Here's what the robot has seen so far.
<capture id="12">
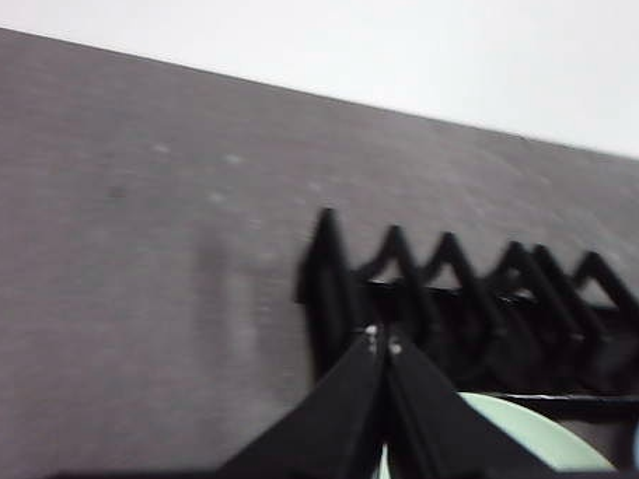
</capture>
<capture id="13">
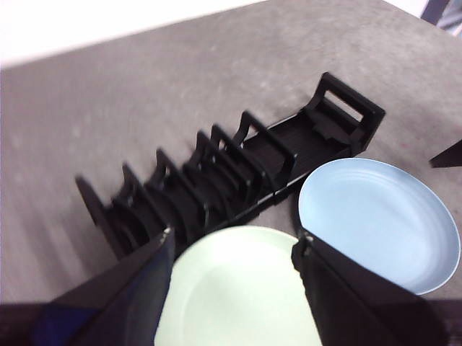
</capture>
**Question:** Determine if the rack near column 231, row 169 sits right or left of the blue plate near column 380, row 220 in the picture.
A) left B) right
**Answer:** A) left

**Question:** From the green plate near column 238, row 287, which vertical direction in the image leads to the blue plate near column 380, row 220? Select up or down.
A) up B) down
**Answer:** A) up

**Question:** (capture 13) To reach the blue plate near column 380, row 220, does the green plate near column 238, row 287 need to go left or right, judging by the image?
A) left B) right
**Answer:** B) right

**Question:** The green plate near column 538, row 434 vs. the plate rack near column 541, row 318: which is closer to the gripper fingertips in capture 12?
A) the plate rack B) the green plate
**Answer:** B) the green plate

